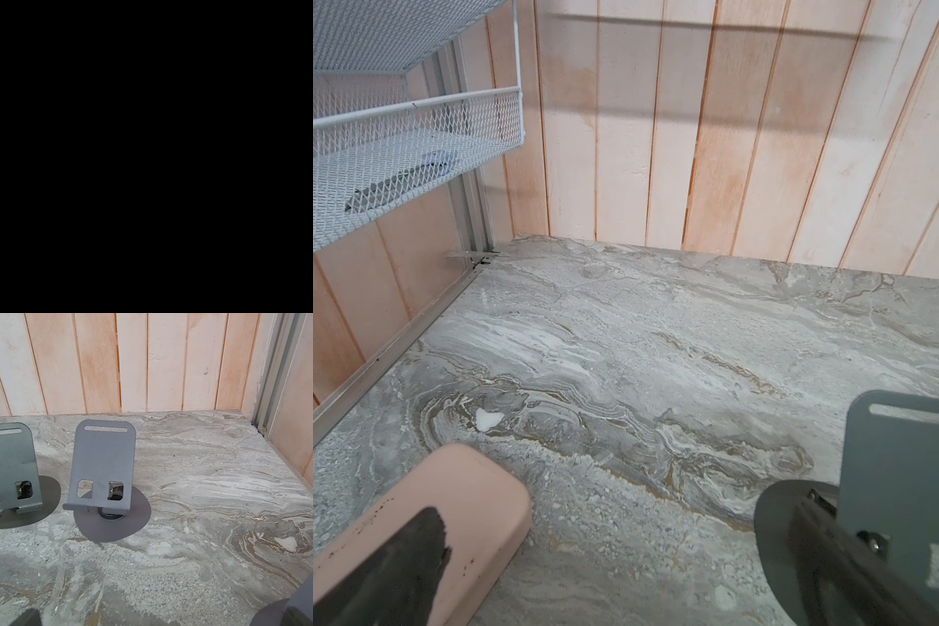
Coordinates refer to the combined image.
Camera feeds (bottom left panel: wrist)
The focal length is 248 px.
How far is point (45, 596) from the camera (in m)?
0.205
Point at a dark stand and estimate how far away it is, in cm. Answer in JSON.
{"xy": [1, 470], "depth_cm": 24.0}
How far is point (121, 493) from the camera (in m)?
0.239
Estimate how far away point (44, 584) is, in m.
0.213
